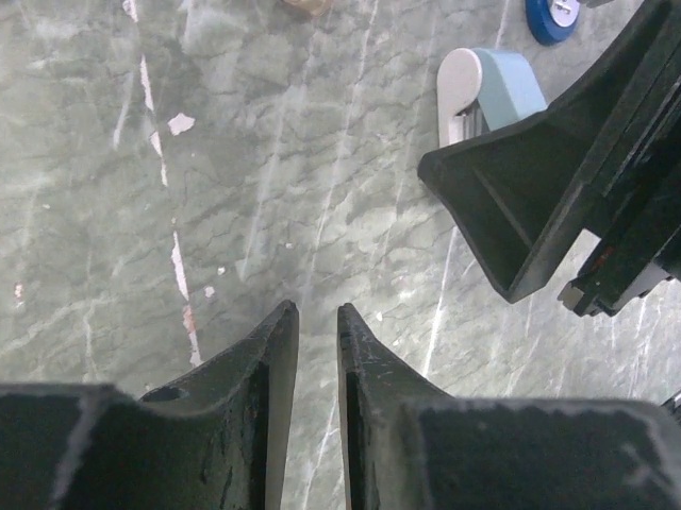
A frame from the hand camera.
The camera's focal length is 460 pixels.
The distance between the lens and point (x=529, y=312) is 0.275 m.
The distance between the lens and point (x=163, y=479) is 0.048 m.
The distance between the lens and point (x=152, y=370) is 0.162 m.
